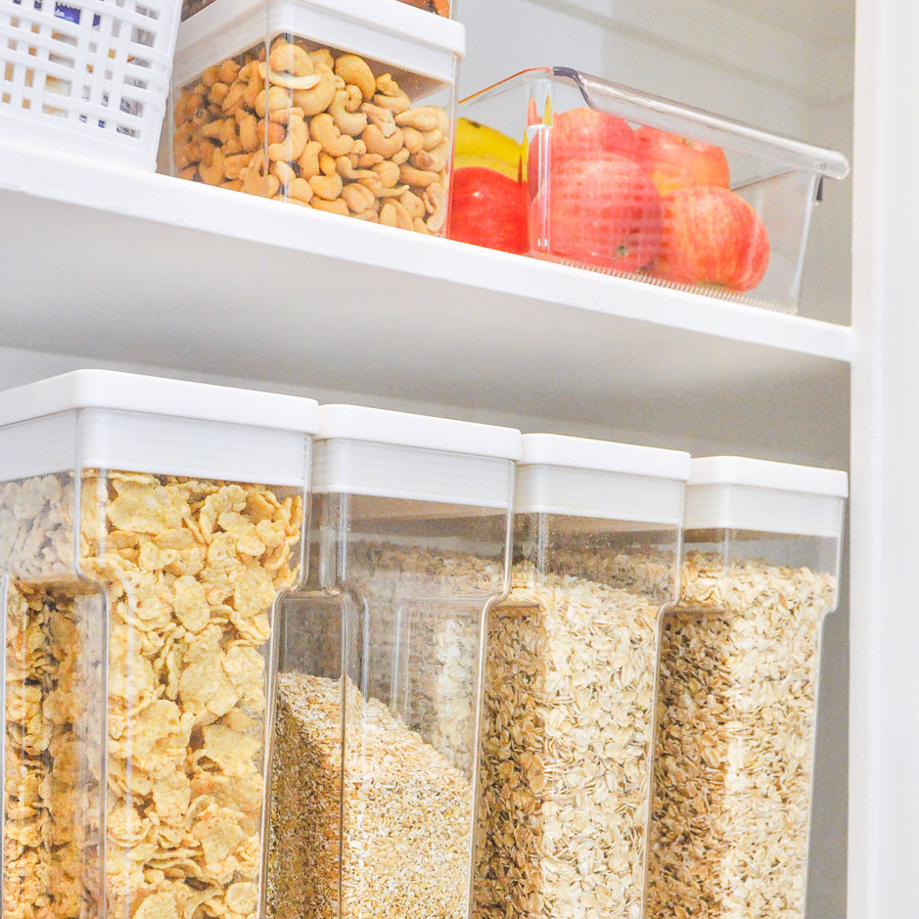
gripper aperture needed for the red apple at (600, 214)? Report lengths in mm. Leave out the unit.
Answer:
69
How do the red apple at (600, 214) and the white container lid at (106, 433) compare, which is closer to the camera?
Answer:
white container lid
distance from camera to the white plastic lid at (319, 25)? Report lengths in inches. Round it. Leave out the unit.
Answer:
37
